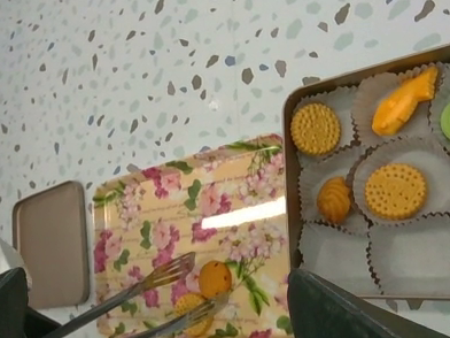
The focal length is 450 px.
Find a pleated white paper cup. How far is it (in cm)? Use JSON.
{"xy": [418, 259], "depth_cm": 36.5}
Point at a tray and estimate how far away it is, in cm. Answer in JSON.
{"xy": [214, 204], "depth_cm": 51.1}
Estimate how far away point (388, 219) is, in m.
0.38
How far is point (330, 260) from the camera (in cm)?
41.3
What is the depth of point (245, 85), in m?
0.50
